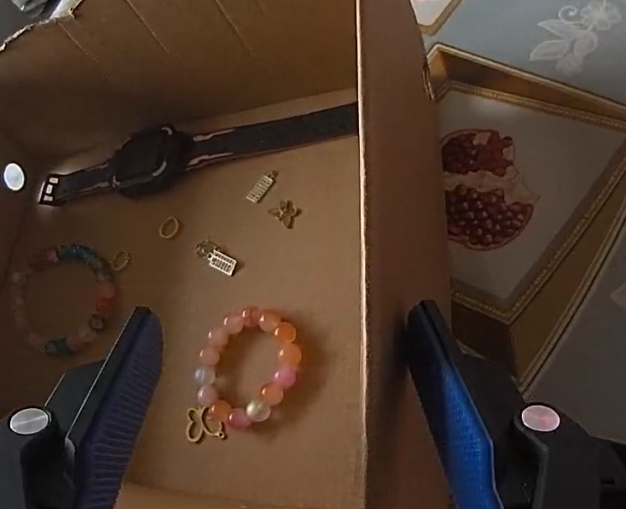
| the point at (337, 273) z distance from camera | 9 inches |
| the point at (176, 318)/the point at (204, 130) farther from lens | The point at (204, 130) |
| farther one between the point at (106, 387) and the point at (368, 79) | The point at (368, 79) |
| distance camera to the point at (154, 97) | 11 inches |
| depth of the point at (339, 286) | 9 inches |
